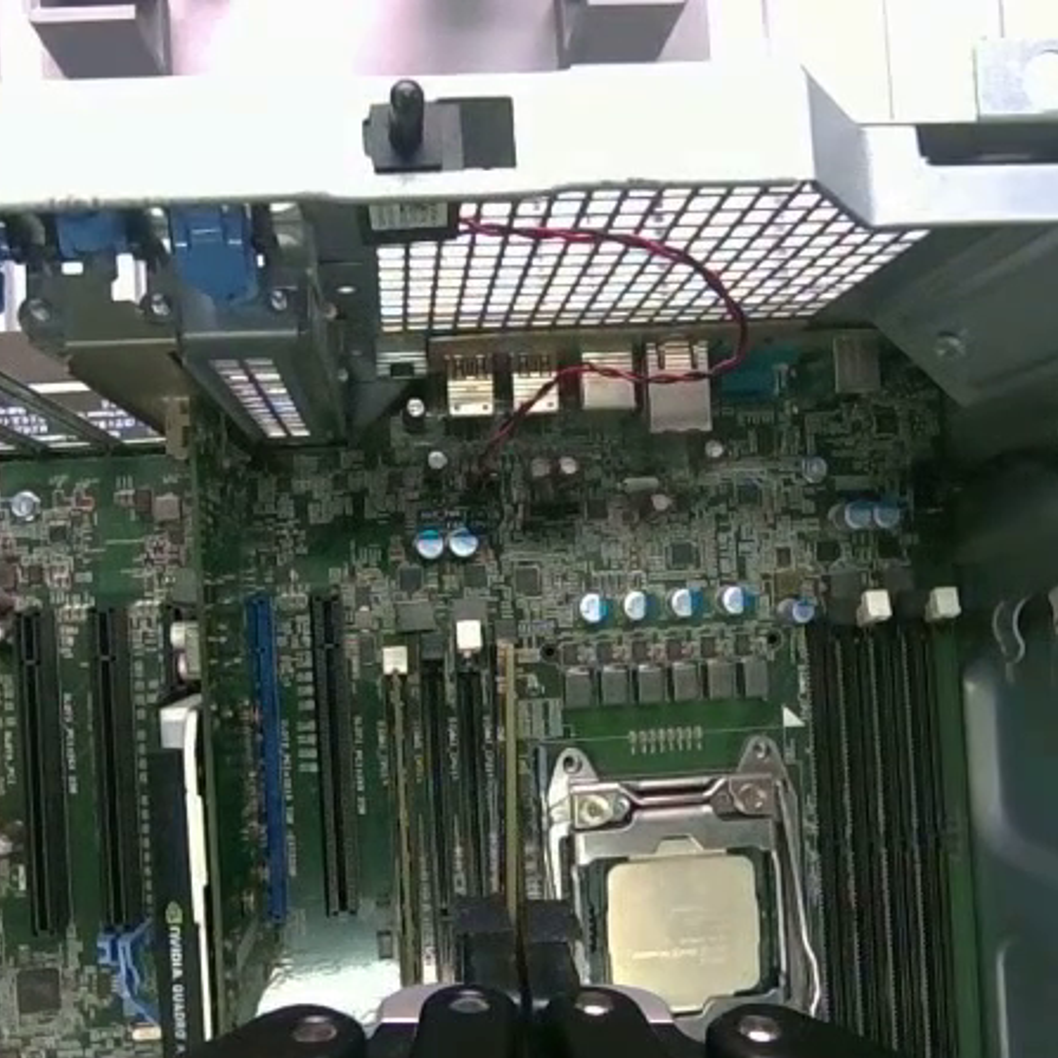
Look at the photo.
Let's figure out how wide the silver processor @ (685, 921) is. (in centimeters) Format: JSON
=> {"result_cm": 4.4}
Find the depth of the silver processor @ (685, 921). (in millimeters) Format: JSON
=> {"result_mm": 265}
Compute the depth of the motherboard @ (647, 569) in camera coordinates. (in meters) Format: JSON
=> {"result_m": 0.274}
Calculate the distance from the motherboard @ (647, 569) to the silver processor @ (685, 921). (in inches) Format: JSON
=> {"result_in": 4.0}
